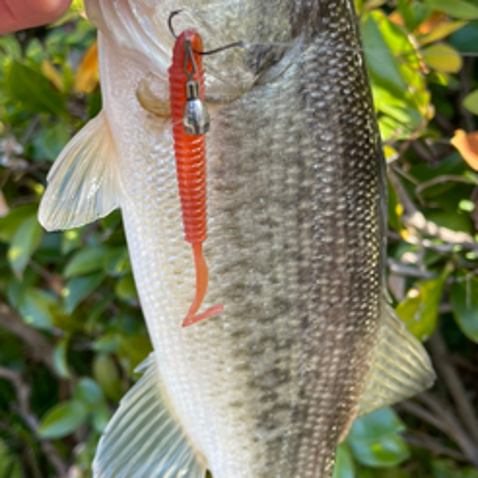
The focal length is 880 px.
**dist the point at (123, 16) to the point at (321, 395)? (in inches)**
About 5.0 inches

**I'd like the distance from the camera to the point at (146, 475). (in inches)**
About 10.9 inches

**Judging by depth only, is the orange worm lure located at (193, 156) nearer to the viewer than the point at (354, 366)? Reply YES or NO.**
YES

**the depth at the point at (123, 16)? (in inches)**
About 9.5 inches

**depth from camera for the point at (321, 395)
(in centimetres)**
About 27.2 centimetres

